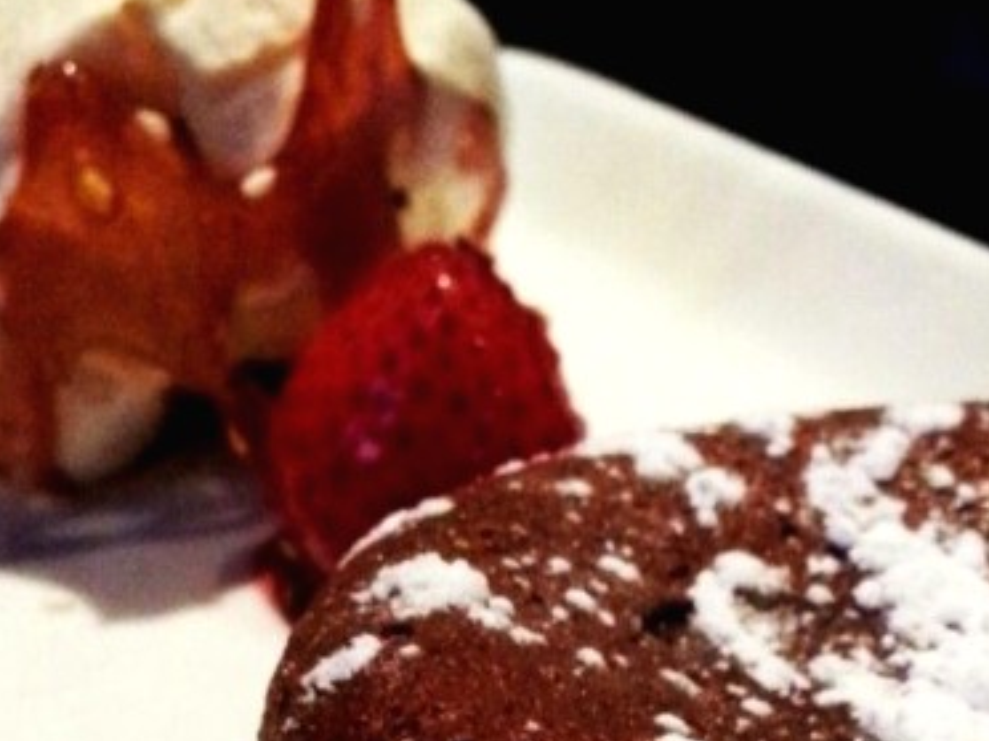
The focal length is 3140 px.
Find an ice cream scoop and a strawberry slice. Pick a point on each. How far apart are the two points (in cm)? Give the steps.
Ice cream scoop: pixel (152, 134), depth ≈ 28.2 cm
Strawberry slice: pixel (410, 397), depth ≈ 27.0 cm
Offset in the image plane ≈ 3.3 cm
Depth offset = 28.2 − 27.0 = 1.2 cm
Straight-line distance = √(offset in the image plane² + depth offset²) = √(3.3² + 1.2²) = 3.5 cm
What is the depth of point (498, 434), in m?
0.273
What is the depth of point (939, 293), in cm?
29.8
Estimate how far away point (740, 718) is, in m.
0.208
